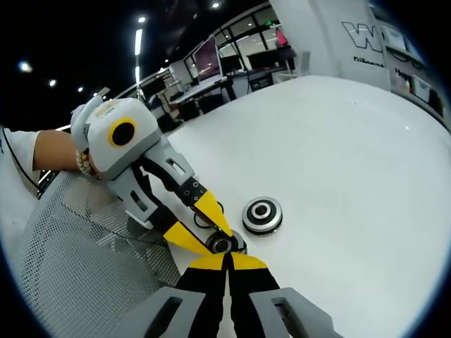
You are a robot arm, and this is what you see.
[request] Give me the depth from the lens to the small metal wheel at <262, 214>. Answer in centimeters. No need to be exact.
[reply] roughly 15 centimeters
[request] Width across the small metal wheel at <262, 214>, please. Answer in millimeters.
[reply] roughly 41 millimeters
